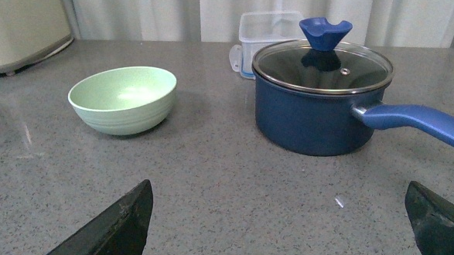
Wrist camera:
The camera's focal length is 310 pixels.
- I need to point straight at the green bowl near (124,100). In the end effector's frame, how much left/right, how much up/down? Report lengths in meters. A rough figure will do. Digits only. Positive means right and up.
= -0.19, -0.13
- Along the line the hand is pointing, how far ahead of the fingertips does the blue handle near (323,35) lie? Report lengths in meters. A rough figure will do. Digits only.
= 0.27
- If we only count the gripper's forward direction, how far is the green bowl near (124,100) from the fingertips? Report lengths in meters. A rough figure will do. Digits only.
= 0.33
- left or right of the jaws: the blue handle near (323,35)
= right
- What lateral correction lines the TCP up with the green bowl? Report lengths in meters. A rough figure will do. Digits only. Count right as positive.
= -0.19
